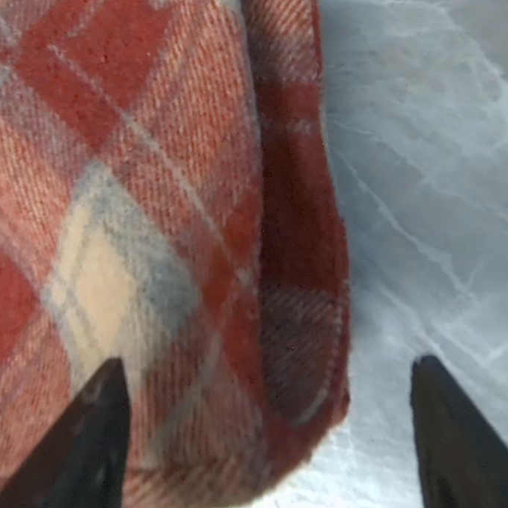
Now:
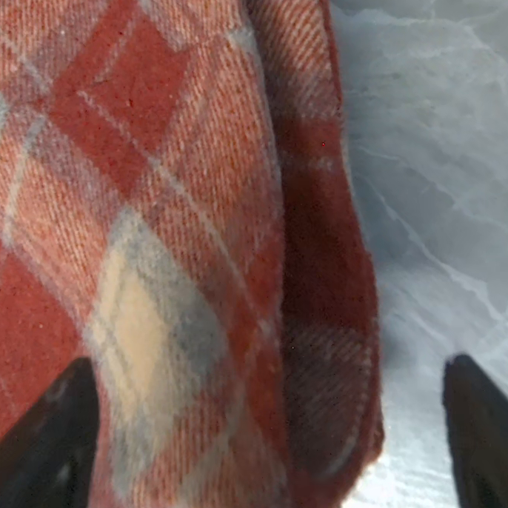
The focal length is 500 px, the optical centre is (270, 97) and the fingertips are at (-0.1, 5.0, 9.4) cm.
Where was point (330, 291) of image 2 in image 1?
[303, 254]
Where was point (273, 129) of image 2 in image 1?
[254, 88]
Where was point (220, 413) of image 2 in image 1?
[193, 365]
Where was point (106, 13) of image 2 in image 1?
out of view
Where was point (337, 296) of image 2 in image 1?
[309, 259]
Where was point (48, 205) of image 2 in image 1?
[6, 160]
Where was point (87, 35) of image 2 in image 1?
out of view
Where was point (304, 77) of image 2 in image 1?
[287, 41]
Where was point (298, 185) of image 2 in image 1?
[275, 148]
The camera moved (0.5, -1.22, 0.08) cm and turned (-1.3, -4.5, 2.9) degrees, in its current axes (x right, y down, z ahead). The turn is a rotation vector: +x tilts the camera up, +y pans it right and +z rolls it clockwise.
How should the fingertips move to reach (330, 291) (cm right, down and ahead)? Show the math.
Match in image 1: (303, 254)
Lens distortion: small
Without the rotation = (303, 254) rotated by (1.3, 4.5, -2.9) degrees = (350, 240)
Shift in y = 240 - 291 = -51 px
Pixels from centre = 240 - 97 = 143 px
Depth = (focal length * move down - pixels from centre * move ahead) / shift = (500 * (-1.22) - 143 * 0.08) / (-51) = (-610 - 11.44) / (-51) = -621.44 / (-51) = 12.2 cm
Right of the camera: about 1.5 cm
Down from the camera: about 4.4 cm
Offset = (right, down, depth) - fingertips = (1.5, 4.4, 12.2) - (-0.1, 5.0, 9.4) = (1.6, -0.6, 2.8) cm
Would closing now pinch that exact spot? no
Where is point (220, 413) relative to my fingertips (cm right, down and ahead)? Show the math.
Match in image 1: (193, 365)
Lens distortion: small
Without the rotation = (193, 365) rotated by (1.3, 4.5, -2.9) degrees = (247, 351)
Shift in y = 351 - 413 = -62 px
Pixels from centre = 351 - 97 = 254 px
Depth = (focal length * move down - pixels from centre * move ahead) / shift = (500 * (-1.22) - 254 * 0.08) / (-62) = (-610 - 20.32) / (-62) = -630.32 / (-62) = 10.2 cm
Right of the camera: about -1.0 cm
Down from the camera: about 6.0 cm
Offset = (right, down, depth) - fingertips = (-1.0, 6.0, 10.2) - (-0.1, 5.0, 9.4) = (-0.9, 1.0, 0.8) cm
Would closing now pinch that exact spot? maybe
